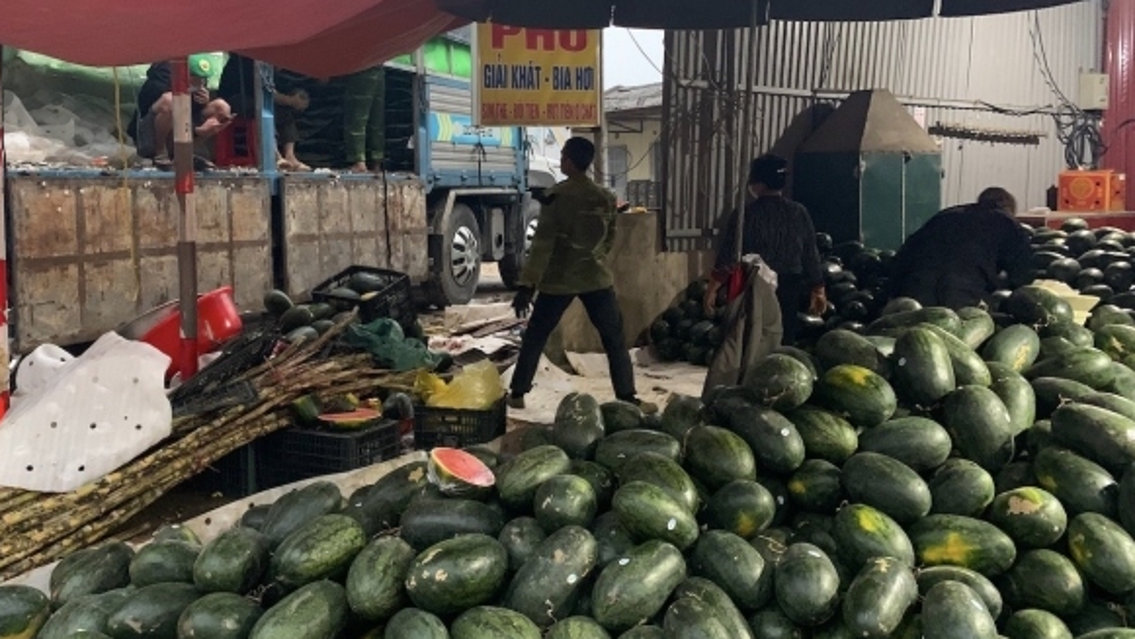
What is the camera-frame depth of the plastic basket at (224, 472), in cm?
514.1
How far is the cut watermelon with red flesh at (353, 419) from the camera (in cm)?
508.6
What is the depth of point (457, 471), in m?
3.238
